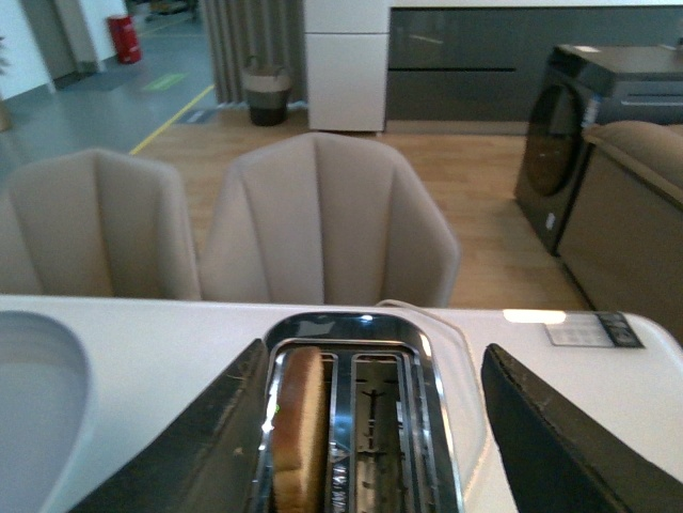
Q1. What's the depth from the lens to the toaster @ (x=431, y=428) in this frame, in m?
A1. Roughly 0.299 meters.

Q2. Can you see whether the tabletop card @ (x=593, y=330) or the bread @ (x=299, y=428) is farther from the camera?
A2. The tabletop card is further.

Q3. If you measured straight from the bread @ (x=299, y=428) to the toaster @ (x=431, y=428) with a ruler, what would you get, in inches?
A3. The distance is about 4.0 inches.

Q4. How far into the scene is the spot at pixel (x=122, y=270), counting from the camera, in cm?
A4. It's about 83.4 centimeters away.

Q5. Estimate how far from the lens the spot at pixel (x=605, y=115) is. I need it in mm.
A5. Approximately 1727 millimeters.

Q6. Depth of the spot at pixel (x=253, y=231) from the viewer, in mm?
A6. Close to 807 millimeters.

